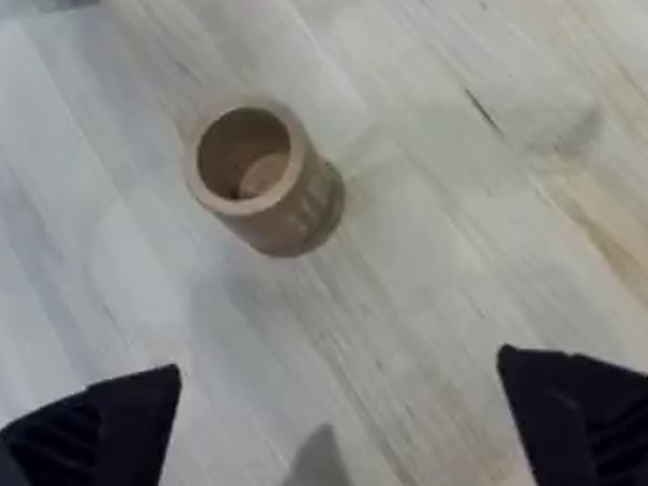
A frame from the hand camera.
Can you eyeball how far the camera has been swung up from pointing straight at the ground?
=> 21 degrees
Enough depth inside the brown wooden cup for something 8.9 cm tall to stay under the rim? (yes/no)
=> no
